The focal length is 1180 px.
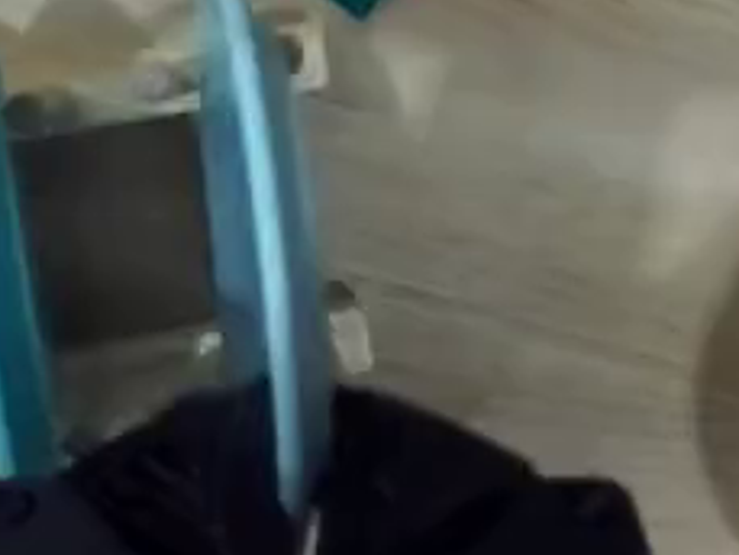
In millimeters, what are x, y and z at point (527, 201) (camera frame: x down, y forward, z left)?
(-19, 301, -39)

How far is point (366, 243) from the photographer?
0.298m

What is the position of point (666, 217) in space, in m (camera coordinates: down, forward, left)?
(-0.015, 0.307, -0.075)

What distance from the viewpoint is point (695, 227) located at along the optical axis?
1.011 ft

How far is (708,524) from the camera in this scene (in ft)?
1.057

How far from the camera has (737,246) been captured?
0.311 metres

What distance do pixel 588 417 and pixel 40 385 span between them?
6.40 inches

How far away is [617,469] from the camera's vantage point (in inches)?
12.45

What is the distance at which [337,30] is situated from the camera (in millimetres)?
289

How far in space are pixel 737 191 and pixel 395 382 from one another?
99 mm

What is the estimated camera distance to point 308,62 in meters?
0.274

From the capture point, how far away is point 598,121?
11.83 inches

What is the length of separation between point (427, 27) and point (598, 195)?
0.198 ft

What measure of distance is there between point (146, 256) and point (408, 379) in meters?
0.074

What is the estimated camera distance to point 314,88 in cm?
27.6

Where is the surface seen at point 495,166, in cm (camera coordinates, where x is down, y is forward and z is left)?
(-2.8, 29.9, -3.1)

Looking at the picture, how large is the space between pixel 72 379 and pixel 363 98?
99mm
